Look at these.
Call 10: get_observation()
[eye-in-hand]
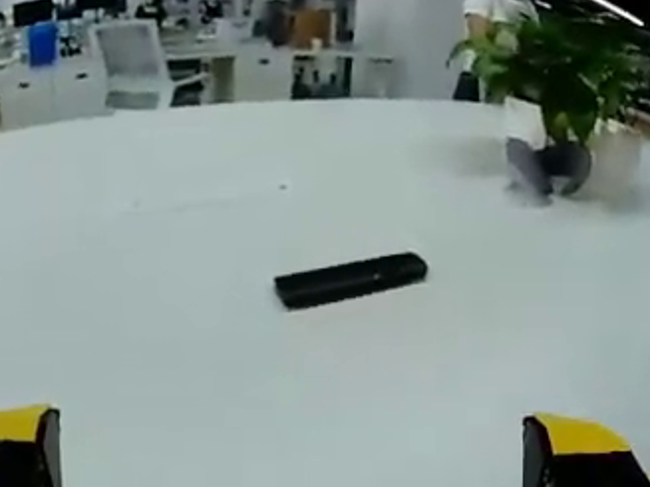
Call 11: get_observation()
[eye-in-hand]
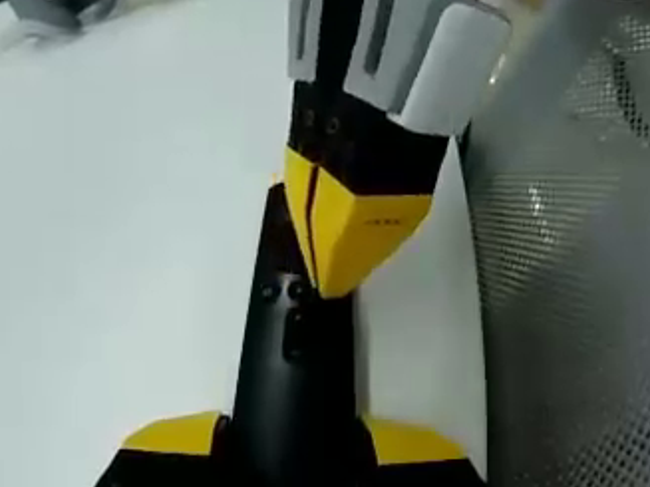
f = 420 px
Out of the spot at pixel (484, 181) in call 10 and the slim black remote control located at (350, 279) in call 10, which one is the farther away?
The spot at pixel (484, 181) in call 10
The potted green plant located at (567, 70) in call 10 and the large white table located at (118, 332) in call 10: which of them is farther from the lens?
The potted green plant
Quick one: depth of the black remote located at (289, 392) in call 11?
5.2 inches
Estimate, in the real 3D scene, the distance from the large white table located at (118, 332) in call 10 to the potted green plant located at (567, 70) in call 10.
29.1 inches
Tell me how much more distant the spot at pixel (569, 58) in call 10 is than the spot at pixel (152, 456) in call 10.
13.8 inches
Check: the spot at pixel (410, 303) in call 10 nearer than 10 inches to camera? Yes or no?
No
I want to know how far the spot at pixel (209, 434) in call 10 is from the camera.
9.7 inches
